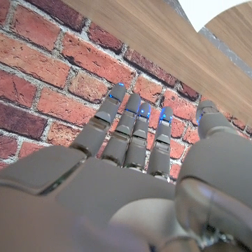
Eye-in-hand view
Q1. What's the camera depth reading for the receipt paper near (x=210, y=9)? In cm, please. A rough figure will do. Number only.
A1. 16

Q2. Could you check which is nearer to the camera, the point at (x=96, y=19) or the point at (x=128, y=26)?
A2. point at (x=128, y=26)

Q3. I'd like the distance from the camera to the point at (x=247, y=56). In cm, please. A rough figure will do. Number only.
A3. 20

Q4. For the point at (x=140, y=21) and the point at (x=140, y=56), whose distance to the camera is larger?
A4. point at (x=140, y=56)

Q5. Quick one: depth of the point at (x=221, y=90)? In cm, please. A rough figure will do. Number only.
A5. 38

